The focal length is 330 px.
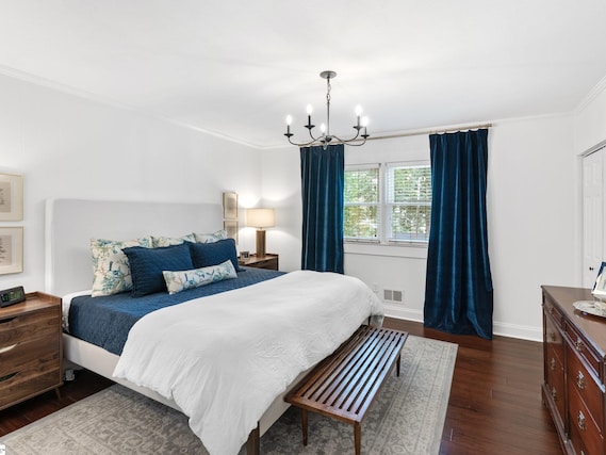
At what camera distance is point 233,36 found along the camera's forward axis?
6.70 feet

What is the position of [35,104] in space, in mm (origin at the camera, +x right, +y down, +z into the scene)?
(-2201, -1011, 2801)

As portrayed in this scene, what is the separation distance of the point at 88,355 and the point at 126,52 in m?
2.20

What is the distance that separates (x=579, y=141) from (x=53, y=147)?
4930 millimetres

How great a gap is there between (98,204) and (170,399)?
214cm

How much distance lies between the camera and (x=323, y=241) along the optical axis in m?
4.70

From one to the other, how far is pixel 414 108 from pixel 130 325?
3146 mm

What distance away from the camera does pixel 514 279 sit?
3672 millimetres

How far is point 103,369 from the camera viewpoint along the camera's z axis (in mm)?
2446

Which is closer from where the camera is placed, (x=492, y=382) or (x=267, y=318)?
(x=267, y=318)

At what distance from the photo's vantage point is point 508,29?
1889 millimetres

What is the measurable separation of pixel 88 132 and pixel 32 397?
7.36 ft

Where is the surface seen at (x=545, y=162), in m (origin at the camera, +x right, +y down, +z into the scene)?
(2.65, -0.71, 3.47)

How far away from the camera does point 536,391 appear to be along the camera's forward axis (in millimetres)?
2545

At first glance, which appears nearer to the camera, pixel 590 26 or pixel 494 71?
pixel 590 26

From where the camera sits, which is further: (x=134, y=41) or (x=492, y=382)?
(x=492, y=382)

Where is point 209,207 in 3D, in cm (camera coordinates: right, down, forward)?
(-121, -26, 433)

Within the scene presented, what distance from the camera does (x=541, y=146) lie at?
3.49 meters

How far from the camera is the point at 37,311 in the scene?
2.44 m

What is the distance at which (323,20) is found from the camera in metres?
1.86

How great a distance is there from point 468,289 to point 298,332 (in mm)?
2595

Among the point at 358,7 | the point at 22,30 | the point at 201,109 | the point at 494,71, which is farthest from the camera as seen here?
the point at 201,109

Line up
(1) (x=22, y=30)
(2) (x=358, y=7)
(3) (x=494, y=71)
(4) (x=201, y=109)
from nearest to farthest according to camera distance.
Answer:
(2) (x=358, y=7), (1) (x=22, y=30), (3) (x=494, y=71), (4) (x=201, y=109)
